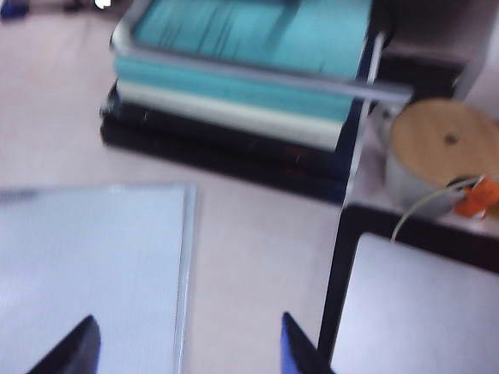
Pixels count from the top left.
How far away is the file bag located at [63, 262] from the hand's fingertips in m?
approx. 0.345 m
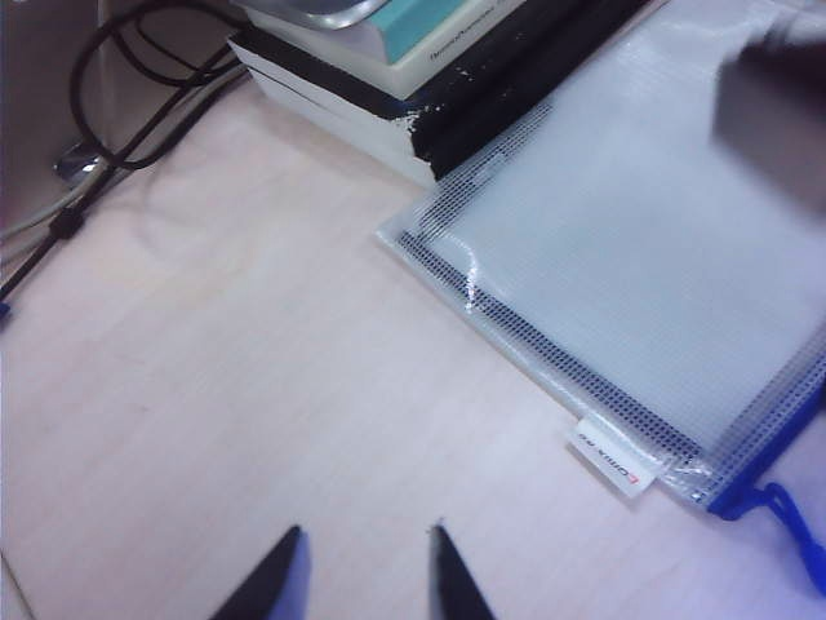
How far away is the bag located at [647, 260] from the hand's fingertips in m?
approx. 0.265 m
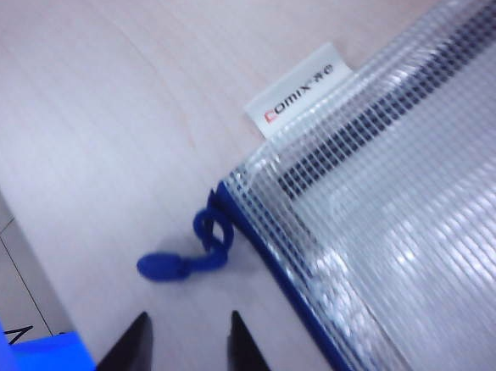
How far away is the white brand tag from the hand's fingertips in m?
approx. 0.100 m
